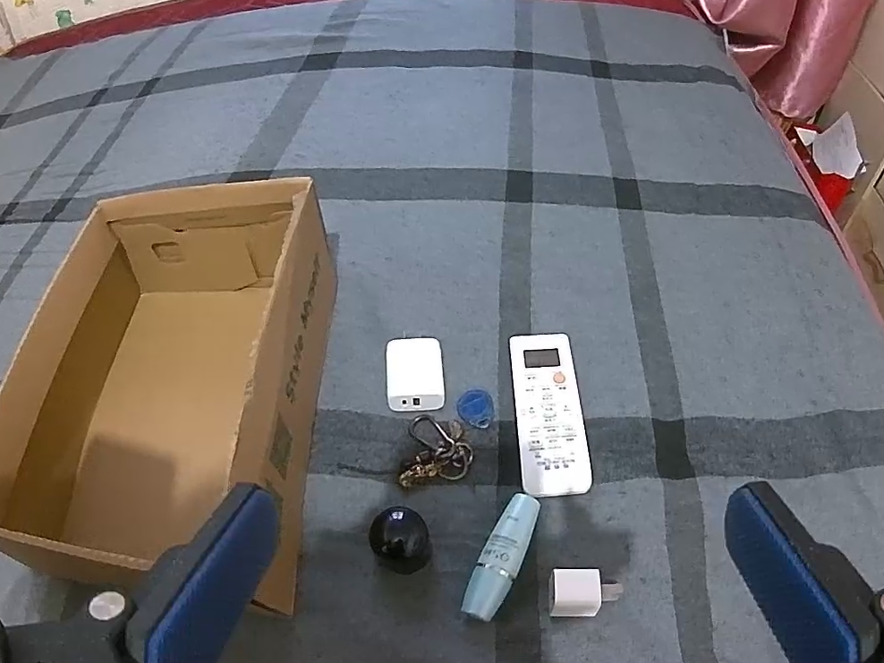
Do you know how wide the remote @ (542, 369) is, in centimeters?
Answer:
Just about 4.7 centimeters.
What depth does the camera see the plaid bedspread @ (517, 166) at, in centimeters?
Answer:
That's 59.0 centimeters.
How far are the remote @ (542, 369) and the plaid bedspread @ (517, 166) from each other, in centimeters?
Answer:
~27.1 centimeters
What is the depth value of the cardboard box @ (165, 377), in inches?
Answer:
About 16.0 inches.
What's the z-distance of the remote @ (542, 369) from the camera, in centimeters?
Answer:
I'd estimate 41.9 centimeters.
